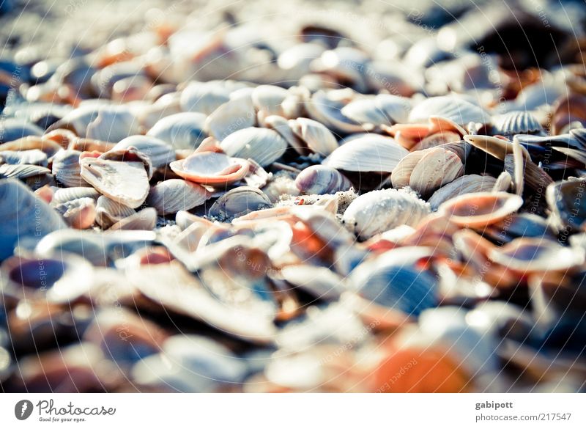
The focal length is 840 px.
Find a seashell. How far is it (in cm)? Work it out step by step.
Position in the image: (191, 367)
Opposite edges: (132, 368), (247, 367)
Size in the image = √((247 - 132)² + (368 - 367)²) = 115 px
Real size ≈ 2.8 cm
Distance = focal length × real size / size in the image = 840 × 2.8 / 115 = 20.5 cm
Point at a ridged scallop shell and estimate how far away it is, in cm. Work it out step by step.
Position in the image: (384, 211)
Opposite edges: (343, 218), (428, 204)
Size in the image = √((428 - 343)² + (218 - 204)²) = 86 px
Real size ≈ 2.4 cm
Distance = focal length × real size / size in the image = 840 × 2.4 / 86 = 23.4 cm
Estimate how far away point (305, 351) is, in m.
0.213
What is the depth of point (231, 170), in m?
0.260
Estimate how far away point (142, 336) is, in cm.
20.6
